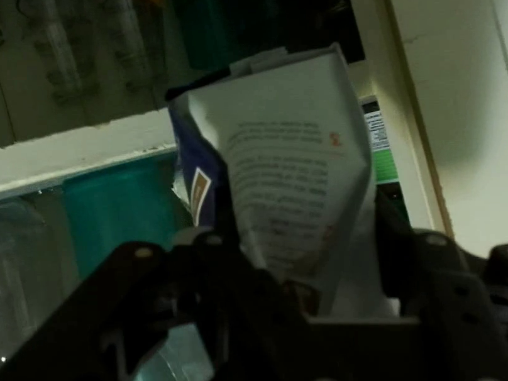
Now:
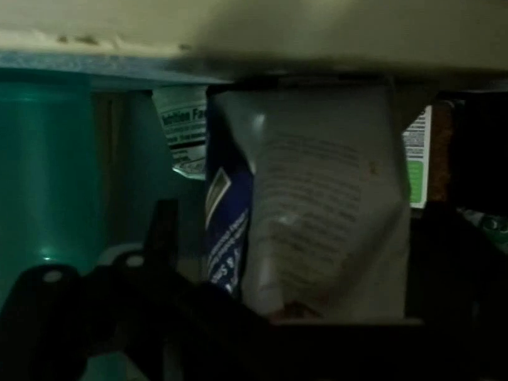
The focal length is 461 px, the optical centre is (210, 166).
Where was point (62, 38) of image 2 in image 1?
[144, 150]
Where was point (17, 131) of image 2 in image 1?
[126, 195]
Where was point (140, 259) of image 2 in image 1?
on the gripper
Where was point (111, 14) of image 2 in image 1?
[160, 135]
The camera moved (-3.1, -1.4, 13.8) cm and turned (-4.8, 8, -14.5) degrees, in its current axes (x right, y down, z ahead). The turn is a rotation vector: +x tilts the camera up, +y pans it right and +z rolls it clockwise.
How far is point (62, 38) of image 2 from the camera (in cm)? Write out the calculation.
Same point in image 1: (144, 150)
Lens distortion: small
With the camera's turn undone = (144, 150) rotated by (4.8, -8, 14.5) degrees = (88, 85)
Shift in y = 85 - 38 = 47 px
Pixels from centre = 85 - 166 = -81 px
Depth = (focal length · move down - pixels from centre · move ahead) / shift = (461 · (-1.4) - (-81) · 13.8) / 47 = (-645.4 - (-1117.8)) / 47 = 472.4 / 47 = 10.1 cm
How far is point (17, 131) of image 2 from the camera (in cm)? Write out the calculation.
Same point in image 1: (126, 195)
Lens distortion: small
With the camera's turn undone = (126, 195) rotated by (4.8, -8, 14.5) degrees = (58, 126)
Shift in x = 58 - 17 = 41 px
Pixels from centre = 58 - 210 = -152 px
Depth = (focal length · move right - pixels from centre · move ahead) / shift = (461 · (-3.1) - (-152) · 13.8) / 41 = (-1429.1 - (-2097.6)) / 41 = 668.5 / 41 = 16.3 cm
